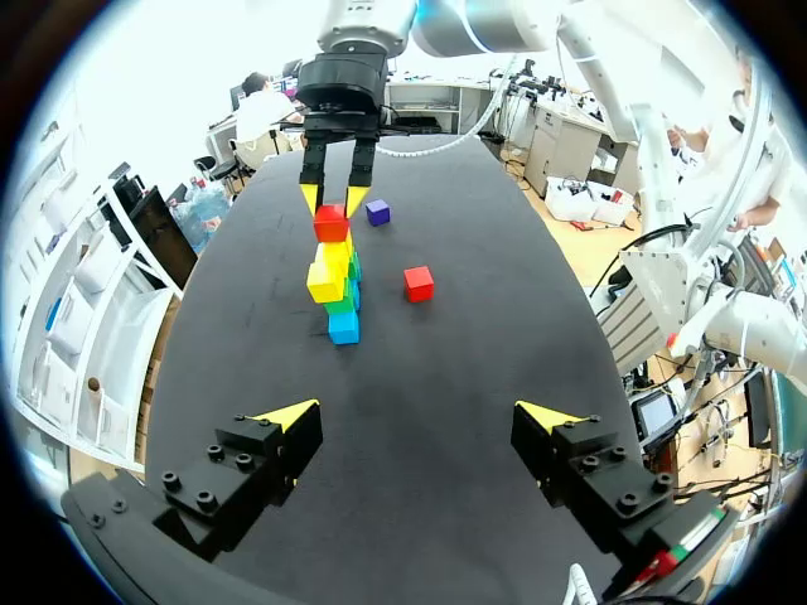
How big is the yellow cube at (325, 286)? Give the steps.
Actual span ≈ 4.0 cm
Edges: (325, 262), (325, 301)
Span in pixels = 301 - 262 = 39 px
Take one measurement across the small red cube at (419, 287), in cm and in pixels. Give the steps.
Actual span ≈ 4.1 cm
Edges: (417, 268), (421, 300)
Span in pixels = sqrt((421 - 417)^2 + (300 - 268)^2) = 32 px
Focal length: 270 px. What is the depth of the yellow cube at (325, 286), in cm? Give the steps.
Distance from the camera = focal length * actual span / span in pixels = 270 * 4.0 / 39 = 27.7 cm
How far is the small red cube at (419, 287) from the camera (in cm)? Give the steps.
Distance from the camera = focal length * actual span / span in pixels = 270 * 4.1 / 32 = 34.6 cm
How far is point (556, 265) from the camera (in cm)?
38.5
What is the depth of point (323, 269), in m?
0.260
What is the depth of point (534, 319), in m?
0.328
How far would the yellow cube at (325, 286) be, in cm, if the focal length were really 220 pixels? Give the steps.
Distance from the camera = focal length * actual span / span in pixels = 220 * 4.0 / 39 = 22.6 cm
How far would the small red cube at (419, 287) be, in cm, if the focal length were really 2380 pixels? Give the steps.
Distance from the camera = focal length * actual span / span in pixels = 2380 * 4.1 / 32 = 304.9 cm
